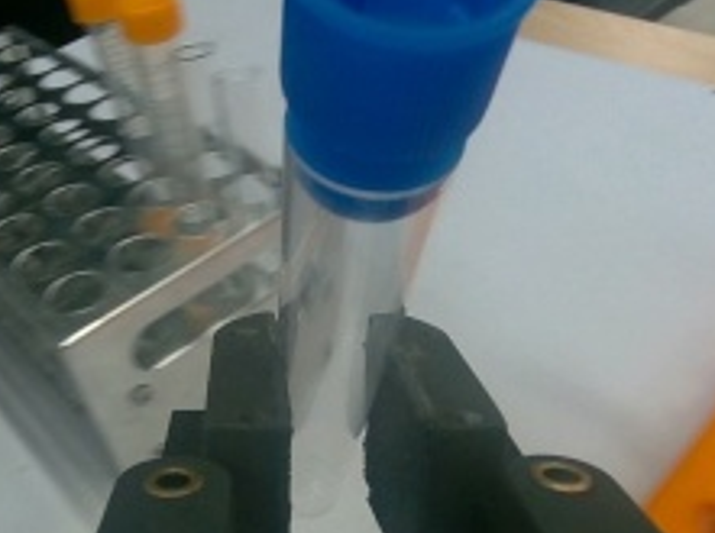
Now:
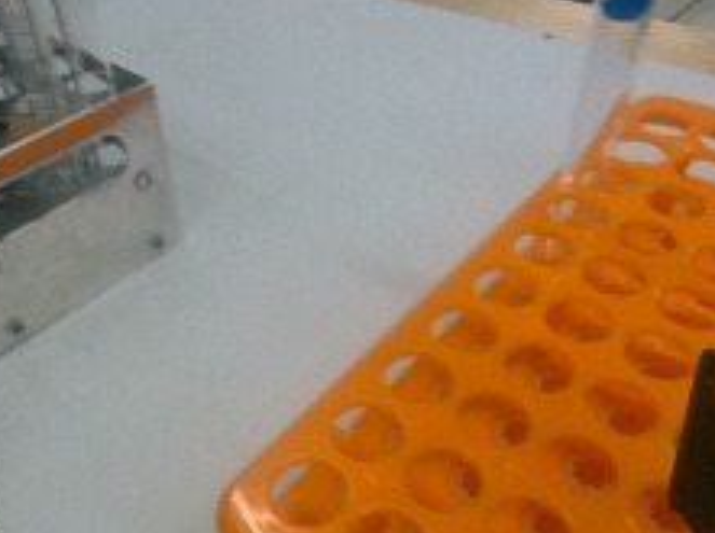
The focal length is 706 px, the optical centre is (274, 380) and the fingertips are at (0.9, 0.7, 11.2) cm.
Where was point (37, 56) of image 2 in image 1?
[187, 152]
